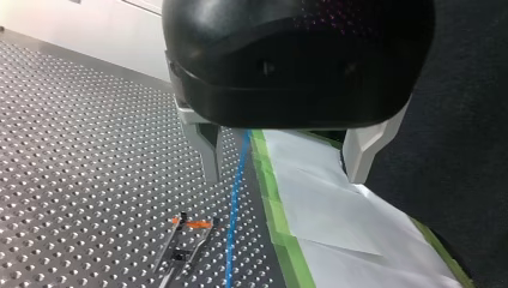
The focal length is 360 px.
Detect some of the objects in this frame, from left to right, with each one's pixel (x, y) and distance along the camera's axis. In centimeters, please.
- green tape: [294, 265]; 53.7 cm
- white paper sheet: [348, 235]; 67.7 cm
- green tape: [430, 238]; 82.7 cm

